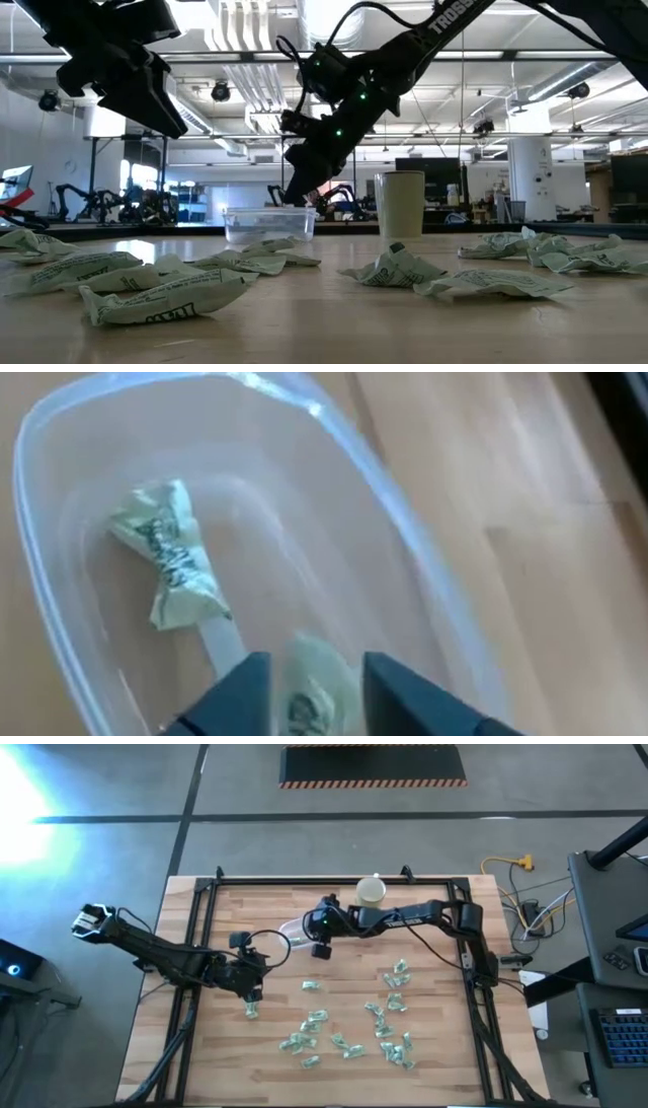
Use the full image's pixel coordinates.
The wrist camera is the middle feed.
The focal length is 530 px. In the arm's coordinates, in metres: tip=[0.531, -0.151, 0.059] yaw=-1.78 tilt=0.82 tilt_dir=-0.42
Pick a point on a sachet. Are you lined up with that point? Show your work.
Sachet: at (303, 714)
Spot straight below the gripper: (274, 728)
Gap right in the picture ≈ 0.008 m
Gap up in the picture ≈ 0.004 m
Picture right, in the arm's axes = (cos(yaw), sin(yaw)) = (cos(-1.78), sin(-1.78)) = (-0.208, -0.978)
Picture up, in the arm's axes = (-sin(yaw), cos(yaw)) = (0.978, -0.208)
Move = gap right * picture right + gap up * picture up = 0.008 * (-0.208, -0.978) + 0.004 * (0.978, -0.208) = (0.002, -0.009) m
Target = tip + move = (0.531, -0.151) + (0.002, -0.009) = (0.533, -0.160) m
Length of the move = sqrt(0.002^2 + (-0.009)^2) = 0.009 m
Lined up (within 0.02 m)? 0.009 < 0.02, so yes
